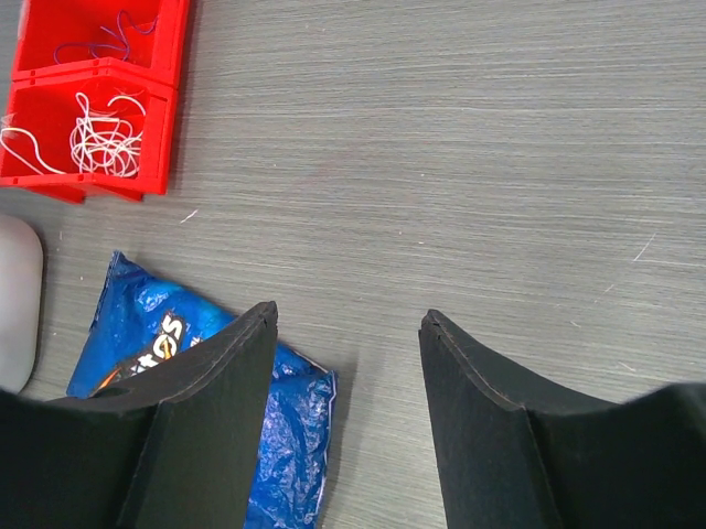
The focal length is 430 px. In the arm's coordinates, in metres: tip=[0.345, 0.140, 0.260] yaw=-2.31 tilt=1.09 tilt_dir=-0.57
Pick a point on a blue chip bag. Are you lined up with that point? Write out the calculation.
Blue chip bag: at (148, 320)
Spot straight below the gripper: (436, 335)
Gap right in the image ≈ -0.284 m
Gap up in the image ≈ 0.015 m
Image right, in the arm's axes = (cos(yaw), sin(yaw)) = (cos(-2.31), sin(-2.31)) = (-0.674, -0.739)
Image up, in the arm's axes = (-sin(yaw), cos(yaw)) = (0.739, -0.674)
Move = gap right × image right + gap up × image up = -0.284 × (-0.674, -0.739) + 0.015 × (0.739, -0.674) = (0.203, 0.200) m
New position = tip + move = (0.345, 0.140) + (0.203, 0.200) = (0.548, 0.340) m
Distance to move = √(0.203² + 0.200²) = 0.285 m
Lined up (within 0.02 m)? 0.285 ≥ 0.02, so no
